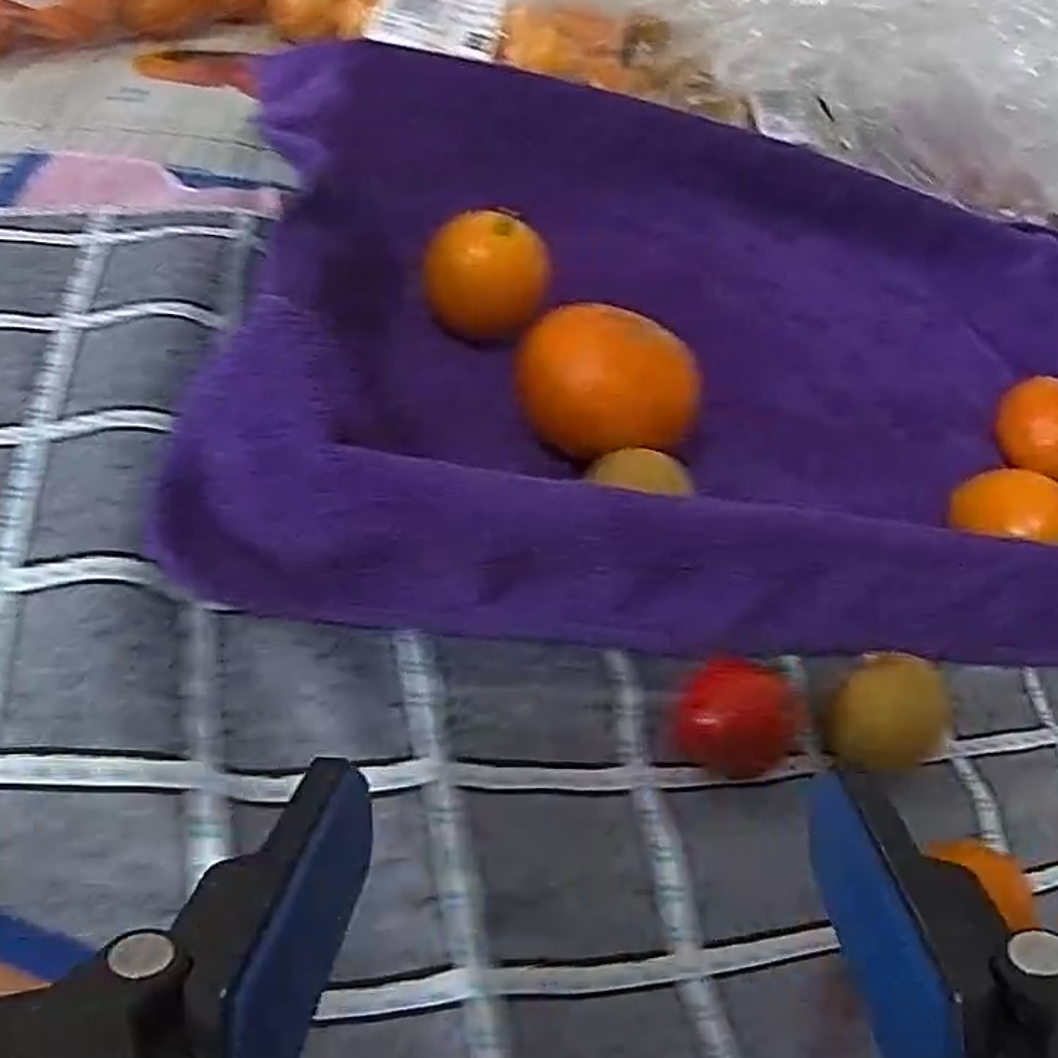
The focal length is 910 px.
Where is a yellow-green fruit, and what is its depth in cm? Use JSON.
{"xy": [891, 715], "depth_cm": 17.6}
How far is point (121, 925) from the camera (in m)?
0.12
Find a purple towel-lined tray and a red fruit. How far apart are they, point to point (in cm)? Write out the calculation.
Purple towel-lined tray: at (754, 586), depth ≈ 17.9 cm
Red fruit: at (734, 715), depth ≈ 16.4 cm
Gap across the image ≈ 2.4 cm
Depth gap = 17.9 - 16.4 = 1.5 cm
Total distance = √(gap across the image² + depth gap²) = √(2.4² + 1.5²) = 2.8 cm
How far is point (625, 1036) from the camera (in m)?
0.13
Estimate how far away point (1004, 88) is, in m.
0.34
